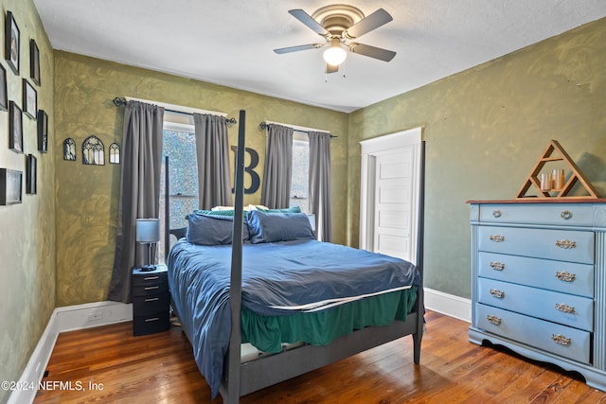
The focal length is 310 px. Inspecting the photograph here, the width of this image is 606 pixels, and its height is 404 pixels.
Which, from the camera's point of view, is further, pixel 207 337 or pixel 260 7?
pixel 260 7

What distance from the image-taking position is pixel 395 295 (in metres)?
2.17

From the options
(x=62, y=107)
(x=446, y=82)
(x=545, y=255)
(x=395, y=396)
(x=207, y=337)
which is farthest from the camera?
(x=446, y=82)

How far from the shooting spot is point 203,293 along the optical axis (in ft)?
5.89

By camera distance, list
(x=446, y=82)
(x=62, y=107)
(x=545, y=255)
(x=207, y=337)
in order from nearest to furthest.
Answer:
(x=207, y=337)
(x=545, y=255)
(x=62, y=107)
(x=446, y=82)

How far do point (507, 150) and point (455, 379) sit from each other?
81.5 inches

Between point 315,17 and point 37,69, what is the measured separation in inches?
79.1

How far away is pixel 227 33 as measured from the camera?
2.61 m

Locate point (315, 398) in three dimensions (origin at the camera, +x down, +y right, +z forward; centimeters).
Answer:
(120, 8, 190)

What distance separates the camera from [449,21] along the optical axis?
2387 mm

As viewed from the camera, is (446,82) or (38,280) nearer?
(38,280)

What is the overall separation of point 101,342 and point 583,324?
367 centimetres

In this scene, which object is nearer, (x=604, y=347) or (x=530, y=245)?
(x=604, y=347)

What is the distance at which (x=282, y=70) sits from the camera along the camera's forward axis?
3334mm

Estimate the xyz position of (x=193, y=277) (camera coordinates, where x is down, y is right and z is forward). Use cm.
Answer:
(51, -73, 209)

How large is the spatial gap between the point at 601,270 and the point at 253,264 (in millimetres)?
2309

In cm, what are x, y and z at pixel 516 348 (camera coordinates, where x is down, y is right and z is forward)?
(114, 166, 244)

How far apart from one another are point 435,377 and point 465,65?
2.89 metres

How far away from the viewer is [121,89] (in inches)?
125

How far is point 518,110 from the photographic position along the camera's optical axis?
113 inches

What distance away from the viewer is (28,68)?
6.66ft

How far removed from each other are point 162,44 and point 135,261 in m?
2.08

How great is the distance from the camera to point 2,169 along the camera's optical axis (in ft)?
4.66
